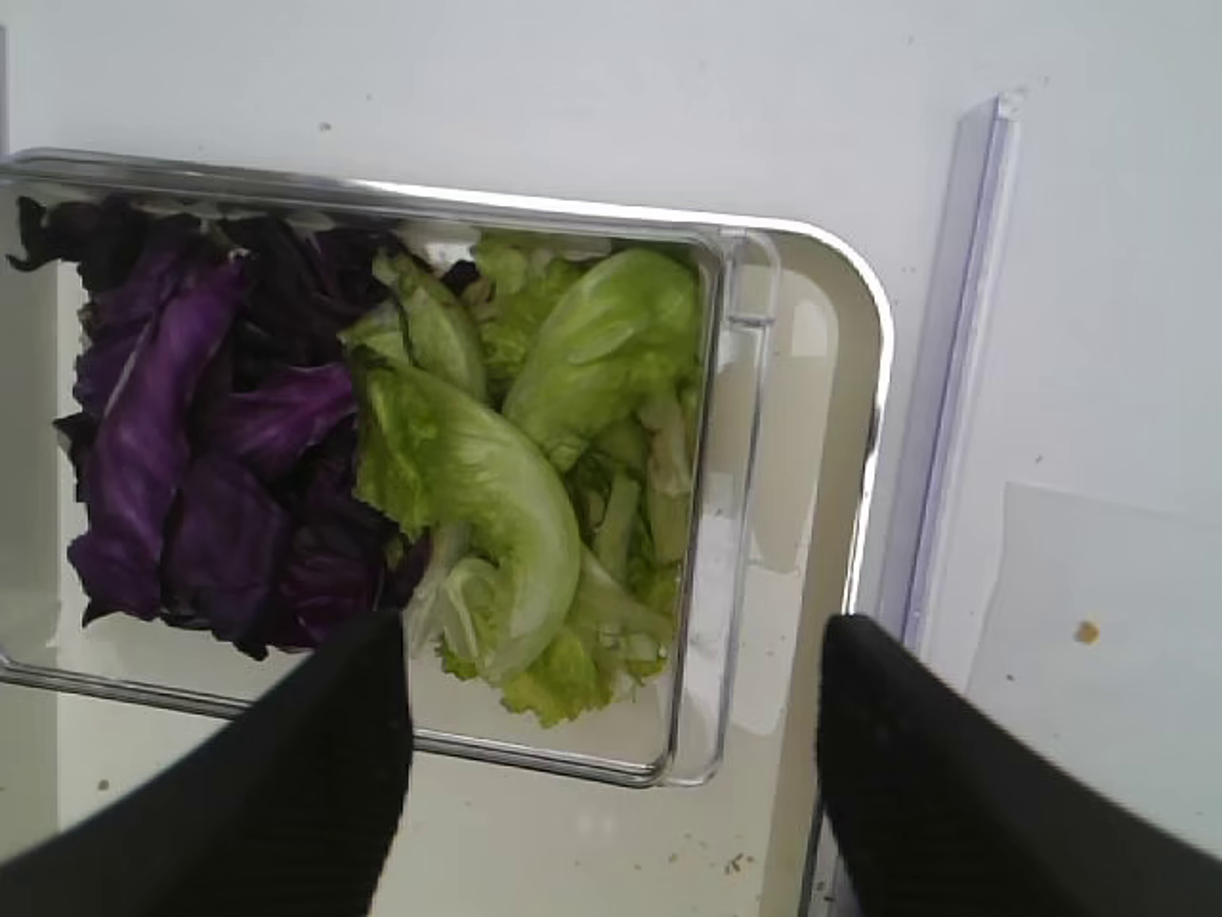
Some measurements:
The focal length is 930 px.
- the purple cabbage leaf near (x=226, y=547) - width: 3.0 cm
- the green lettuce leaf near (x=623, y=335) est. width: 3.1 cm
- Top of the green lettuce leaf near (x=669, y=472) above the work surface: 3.9 cm
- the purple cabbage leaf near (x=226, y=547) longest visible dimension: 4.8 cm
